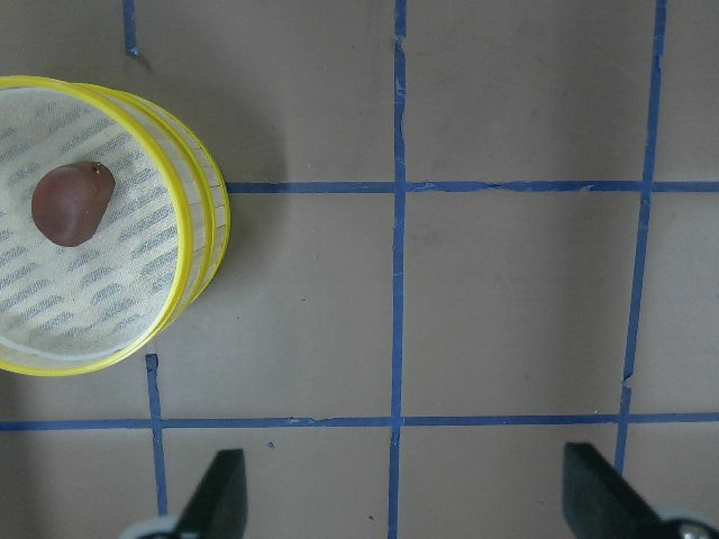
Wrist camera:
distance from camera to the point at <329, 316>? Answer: 517 mm
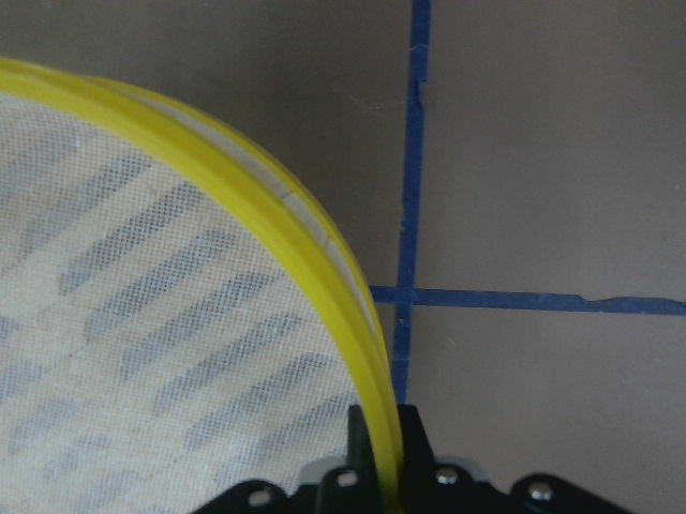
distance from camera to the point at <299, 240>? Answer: 108 mm
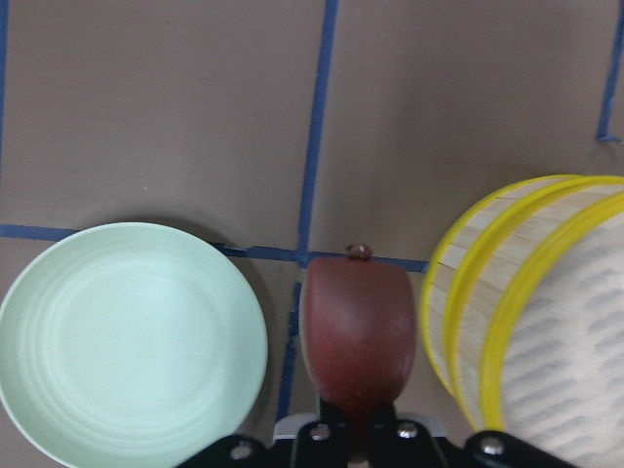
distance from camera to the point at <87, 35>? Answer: 342 mm
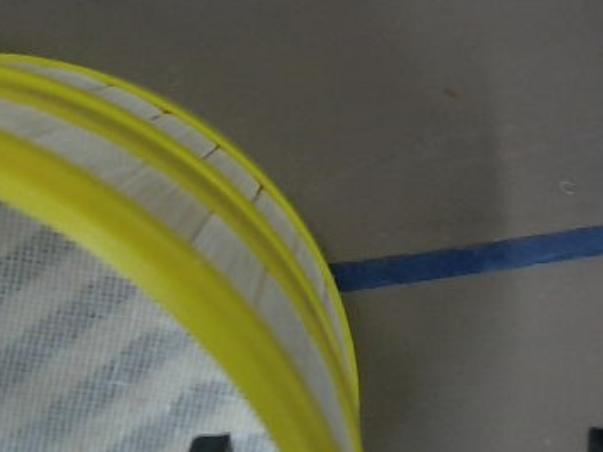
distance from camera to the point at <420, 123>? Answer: 252 mm
